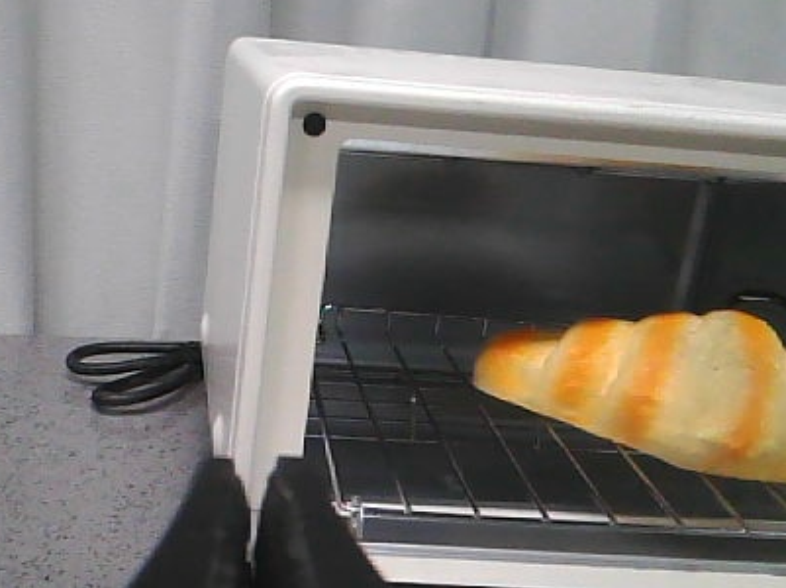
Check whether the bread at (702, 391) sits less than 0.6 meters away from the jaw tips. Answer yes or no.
yes
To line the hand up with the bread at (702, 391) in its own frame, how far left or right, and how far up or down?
right 0.164 meters / down 0.098 meters
